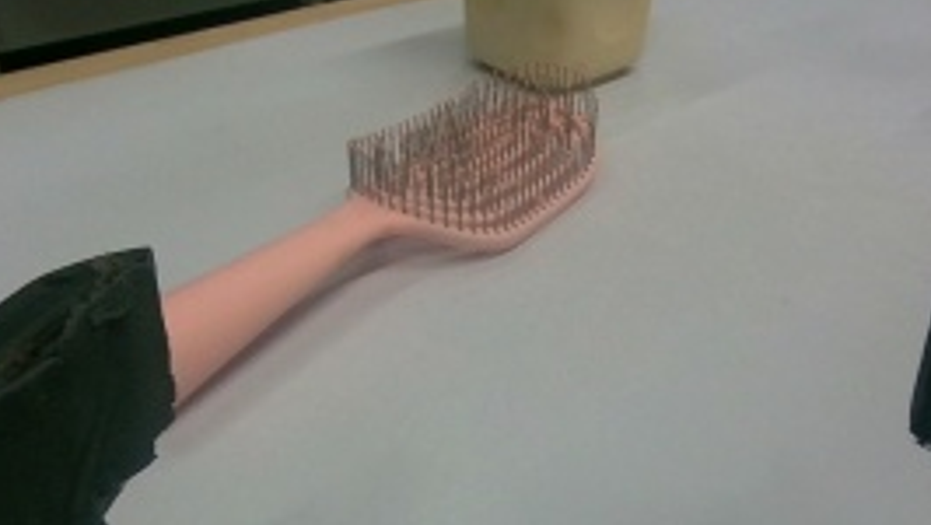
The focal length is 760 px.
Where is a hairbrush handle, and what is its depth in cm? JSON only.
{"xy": [225, 309], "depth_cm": 21.3}
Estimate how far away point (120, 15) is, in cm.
168.7
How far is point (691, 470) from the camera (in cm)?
19.8
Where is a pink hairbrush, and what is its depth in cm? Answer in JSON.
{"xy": [467, 173], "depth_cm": 29.9}
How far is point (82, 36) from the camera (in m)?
1.667
